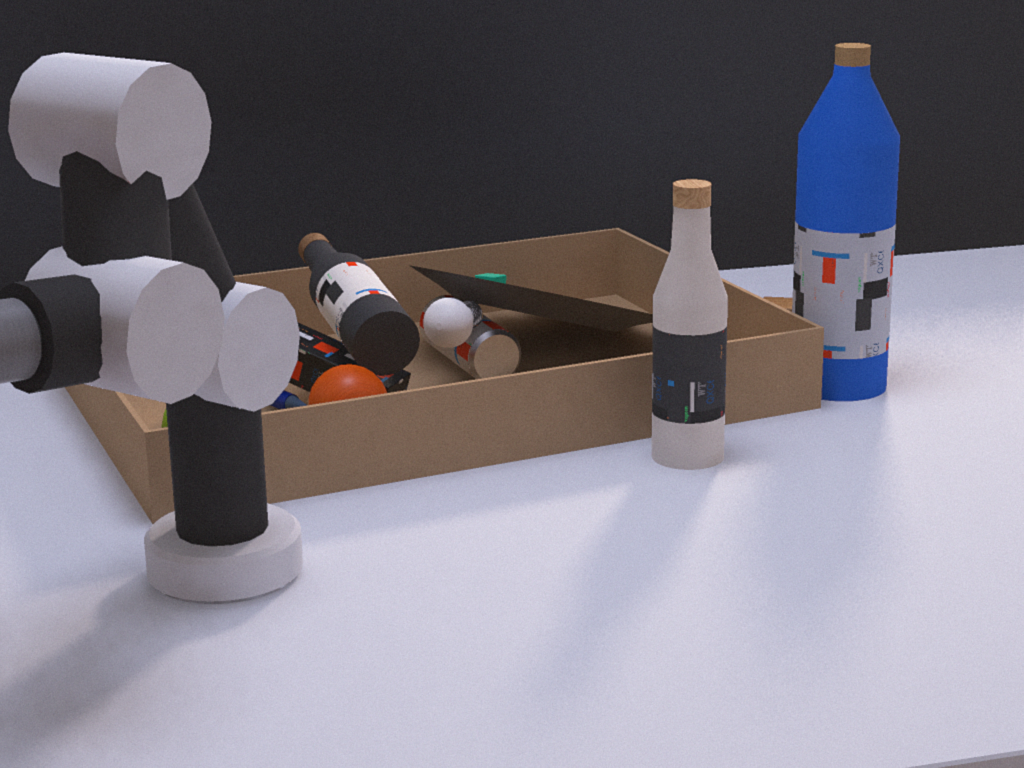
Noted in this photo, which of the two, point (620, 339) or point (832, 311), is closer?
point (832, 311)

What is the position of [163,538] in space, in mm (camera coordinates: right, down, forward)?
(-246, 109, 1296)

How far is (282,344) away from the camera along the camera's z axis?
126.2 centimetres

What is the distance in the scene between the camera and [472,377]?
1719 millimetres

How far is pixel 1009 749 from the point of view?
1.074m

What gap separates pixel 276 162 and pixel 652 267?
485mm

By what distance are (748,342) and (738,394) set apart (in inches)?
1.85

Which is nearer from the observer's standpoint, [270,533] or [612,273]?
[270,533]

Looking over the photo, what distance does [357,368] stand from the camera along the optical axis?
1.540 m

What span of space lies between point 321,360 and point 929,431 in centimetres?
52.8

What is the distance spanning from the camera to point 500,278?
5.928 ft

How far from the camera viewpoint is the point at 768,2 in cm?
218.7

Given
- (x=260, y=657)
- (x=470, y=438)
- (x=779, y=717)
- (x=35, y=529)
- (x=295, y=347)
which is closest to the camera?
(x=779, y=717)

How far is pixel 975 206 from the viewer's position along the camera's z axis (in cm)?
234.0

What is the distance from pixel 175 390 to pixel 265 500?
0.220 meters

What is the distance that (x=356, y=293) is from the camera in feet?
5.206

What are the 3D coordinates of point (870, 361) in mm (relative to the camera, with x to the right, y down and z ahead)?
(320, -20, 1642)

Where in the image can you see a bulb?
(451, 321)
